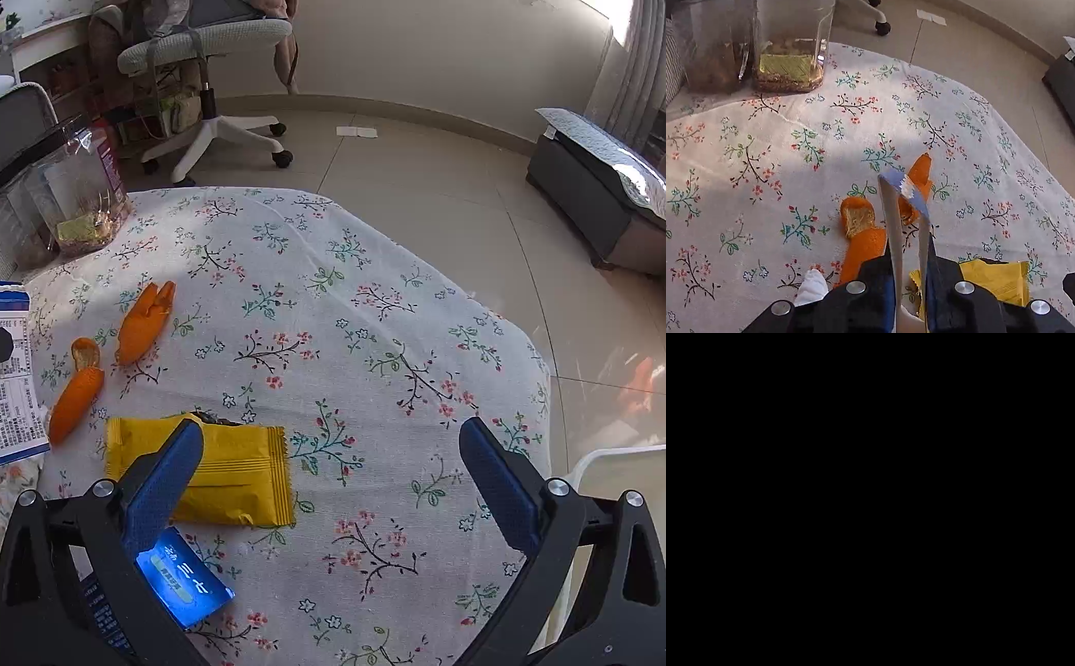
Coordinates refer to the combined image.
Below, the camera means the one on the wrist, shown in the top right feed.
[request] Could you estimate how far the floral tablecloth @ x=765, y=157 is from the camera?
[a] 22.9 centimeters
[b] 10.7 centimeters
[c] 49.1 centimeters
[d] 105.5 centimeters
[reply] a
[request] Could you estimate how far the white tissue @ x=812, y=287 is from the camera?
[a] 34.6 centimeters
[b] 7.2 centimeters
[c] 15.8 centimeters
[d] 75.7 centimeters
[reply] c
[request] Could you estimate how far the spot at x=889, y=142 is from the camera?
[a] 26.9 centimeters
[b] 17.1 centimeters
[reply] a
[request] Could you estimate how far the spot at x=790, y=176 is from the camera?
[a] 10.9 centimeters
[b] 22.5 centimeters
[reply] b
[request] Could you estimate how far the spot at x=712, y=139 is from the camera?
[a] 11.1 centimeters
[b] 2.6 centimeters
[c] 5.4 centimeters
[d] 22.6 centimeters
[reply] d
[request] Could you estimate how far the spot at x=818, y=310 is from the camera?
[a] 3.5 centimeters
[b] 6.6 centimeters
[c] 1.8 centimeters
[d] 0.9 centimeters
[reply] b
